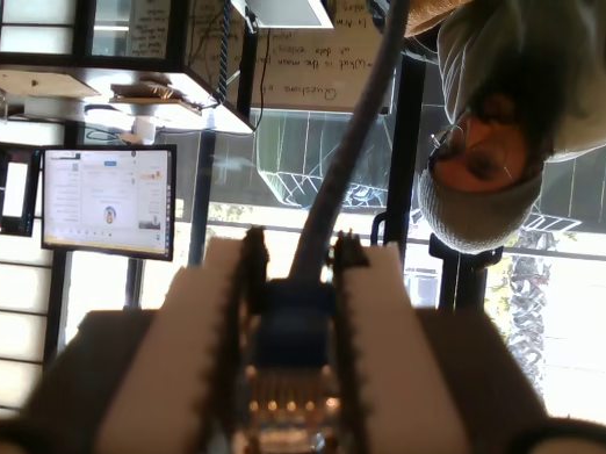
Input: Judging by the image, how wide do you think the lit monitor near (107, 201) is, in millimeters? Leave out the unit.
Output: 314
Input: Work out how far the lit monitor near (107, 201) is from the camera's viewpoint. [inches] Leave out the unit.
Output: 82.7
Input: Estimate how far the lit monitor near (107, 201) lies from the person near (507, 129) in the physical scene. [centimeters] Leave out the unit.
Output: 132.1
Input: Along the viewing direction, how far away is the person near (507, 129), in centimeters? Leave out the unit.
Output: 113.1
